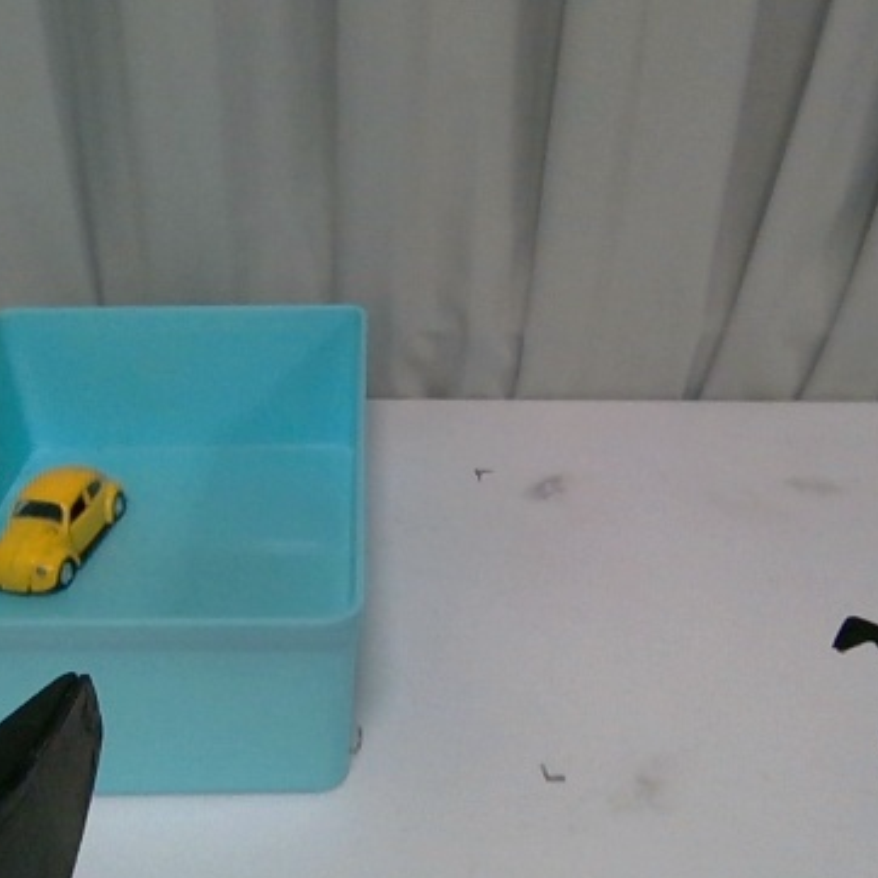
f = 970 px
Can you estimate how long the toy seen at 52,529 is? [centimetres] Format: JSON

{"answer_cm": 8.3}

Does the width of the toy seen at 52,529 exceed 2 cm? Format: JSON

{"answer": true}

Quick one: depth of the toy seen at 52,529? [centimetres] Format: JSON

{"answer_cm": 51.3}

